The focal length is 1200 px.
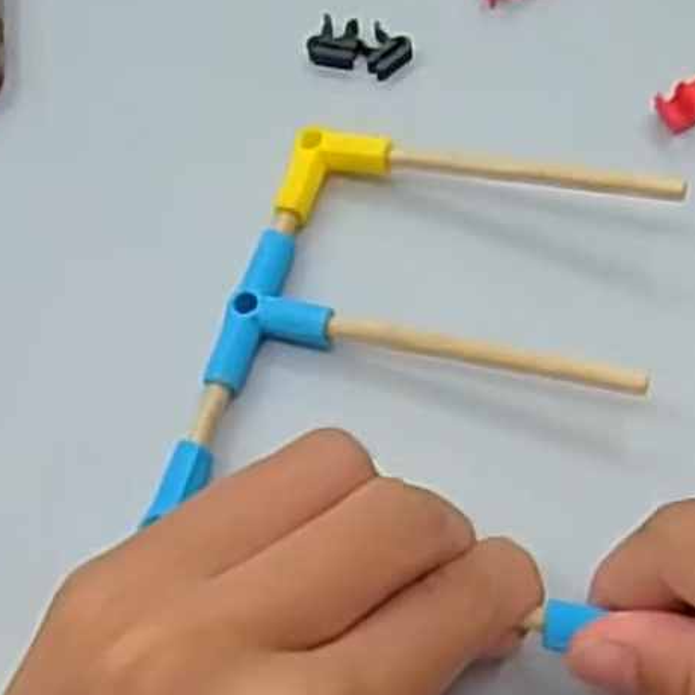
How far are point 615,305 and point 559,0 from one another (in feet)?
0.315

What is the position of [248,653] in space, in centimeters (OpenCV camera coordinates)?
(-1.5, 4.6, 18.9)

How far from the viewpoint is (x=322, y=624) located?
7.82 inches

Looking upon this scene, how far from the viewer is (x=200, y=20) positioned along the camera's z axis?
33.3 centimetres

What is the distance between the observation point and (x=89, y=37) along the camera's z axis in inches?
13.12

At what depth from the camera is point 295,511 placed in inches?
8.38

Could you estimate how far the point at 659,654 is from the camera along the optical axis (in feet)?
0.702

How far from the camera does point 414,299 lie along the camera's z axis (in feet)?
0.956

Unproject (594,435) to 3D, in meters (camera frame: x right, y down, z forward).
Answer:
(0.056, 0.020, 0.269)

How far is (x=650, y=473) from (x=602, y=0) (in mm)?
139

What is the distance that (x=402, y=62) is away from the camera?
319mm

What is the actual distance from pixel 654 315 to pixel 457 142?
0.227ft

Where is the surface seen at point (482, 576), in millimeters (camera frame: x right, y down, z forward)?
(25, 41, 222)

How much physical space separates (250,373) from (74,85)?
0.103m

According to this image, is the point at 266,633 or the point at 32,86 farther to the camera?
the point at 32,86

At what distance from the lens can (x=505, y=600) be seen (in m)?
0.223

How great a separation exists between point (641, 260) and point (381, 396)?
72mm

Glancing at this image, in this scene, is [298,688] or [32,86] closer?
[298,688]

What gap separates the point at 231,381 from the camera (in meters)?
0.279
